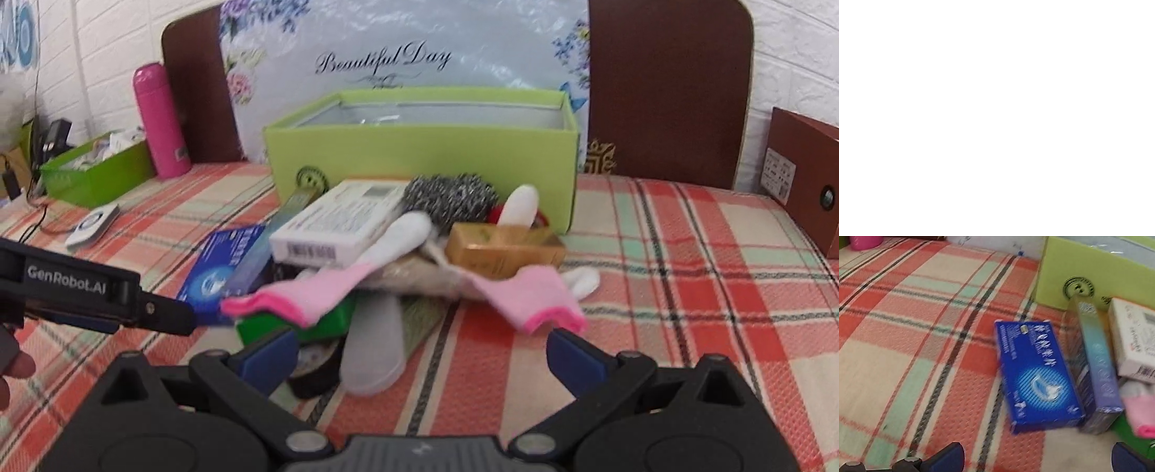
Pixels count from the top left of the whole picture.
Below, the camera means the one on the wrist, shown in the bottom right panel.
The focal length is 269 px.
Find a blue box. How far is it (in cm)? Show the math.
Location: (1038, 375)
Opposite edges: (1002, 379), (1069, 368)
Span in pixels = √((1069 - 1002)² + (379 - 368)²) = 68 px
Physical span ≈ 5.7 cm
Depth = focal length × physical span / span in pixels = 269 × 5.7 / 68 = 22.5 cm
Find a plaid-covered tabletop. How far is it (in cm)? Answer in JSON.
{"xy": [861, 361], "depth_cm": 20.2}
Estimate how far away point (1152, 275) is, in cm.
24.9
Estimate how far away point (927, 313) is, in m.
0.257
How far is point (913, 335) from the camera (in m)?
0.234
